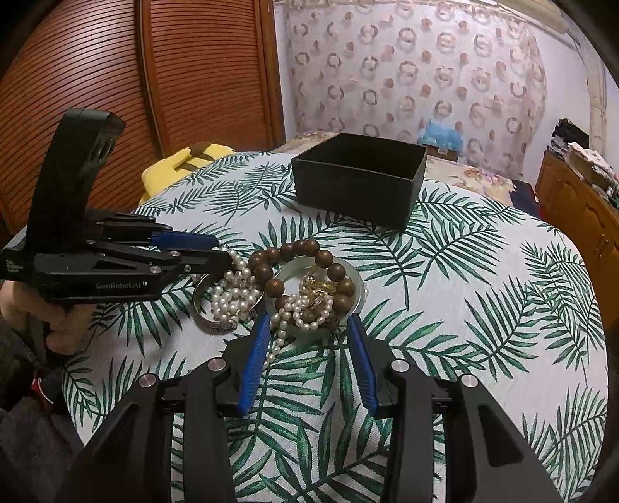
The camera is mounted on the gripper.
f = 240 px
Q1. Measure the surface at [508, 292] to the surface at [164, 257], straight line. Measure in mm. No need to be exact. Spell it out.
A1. two hundred sixty-six millimetres

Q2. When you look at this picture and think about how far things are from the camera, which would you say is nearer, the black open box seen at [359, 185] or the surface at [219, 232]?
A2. the black open box seen at [359, 185]

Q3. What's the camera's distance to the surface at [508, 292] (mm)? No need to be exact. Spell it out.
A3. one hundred fifty-four millimetres

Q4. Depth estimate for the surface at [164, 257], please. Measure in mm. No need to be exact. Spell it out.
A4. one hundred twenty-three millimetres

